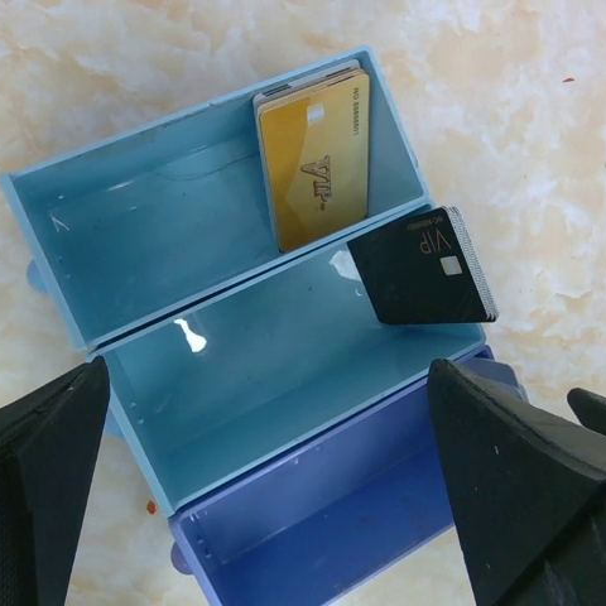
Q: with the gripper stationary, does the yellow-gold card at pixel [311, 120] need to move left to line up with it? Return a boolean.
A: True
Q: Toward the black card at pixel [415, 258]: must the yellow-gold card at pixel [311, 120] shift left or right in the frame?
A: Right
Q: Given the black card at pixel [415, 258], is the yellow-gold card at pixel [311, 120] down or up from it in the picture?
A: Up
